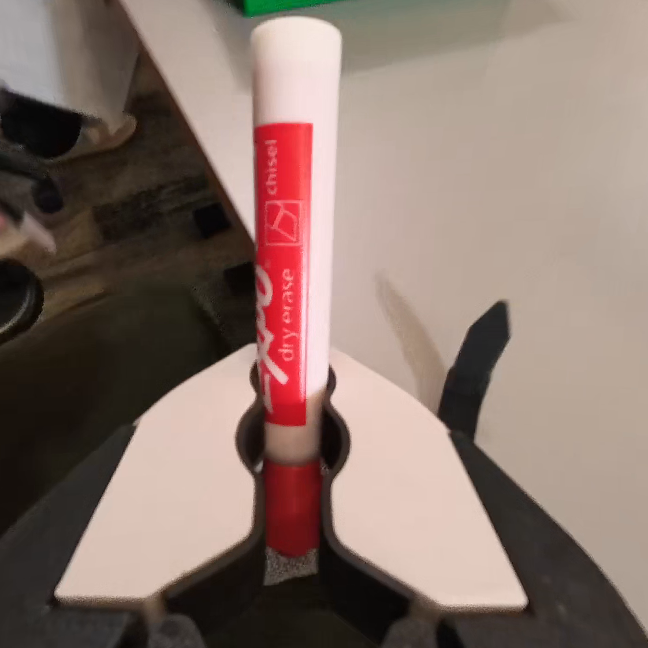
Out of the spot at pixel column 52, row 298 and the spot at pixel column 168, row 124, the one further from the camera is the spot at pixel column 168, row 124.
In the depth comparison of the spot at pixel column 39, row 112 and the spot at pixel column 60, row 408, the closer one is the spot at pixel column 60, row 408.
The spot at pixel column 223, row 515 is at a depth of 7.2 centimetres.
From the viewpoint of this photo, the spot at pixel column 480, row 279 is 30.0 centimetres away.
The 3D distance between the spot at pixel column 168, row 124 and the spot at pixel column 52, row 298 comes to 62.1 centimetres.
